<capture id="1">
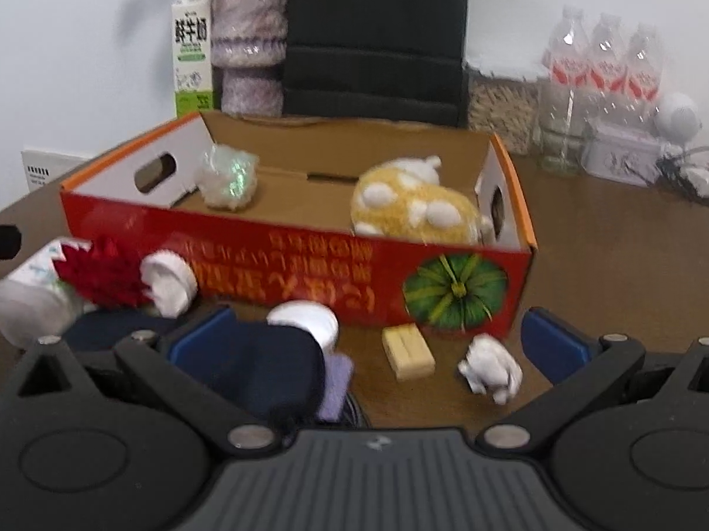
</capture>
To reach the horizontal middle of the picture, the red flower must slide right.
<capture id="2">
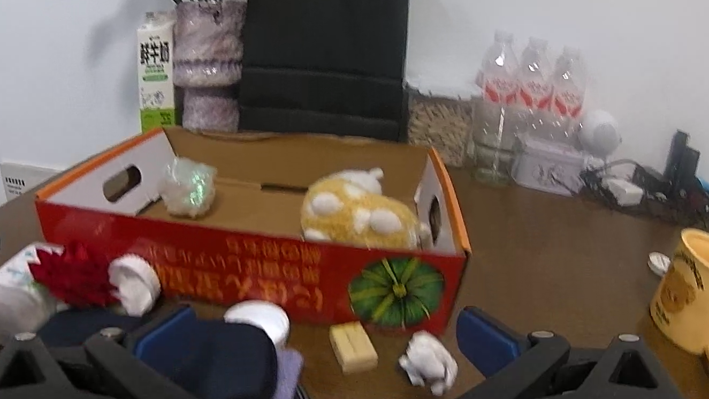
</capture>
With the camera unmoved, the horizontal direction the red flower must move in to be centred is right.
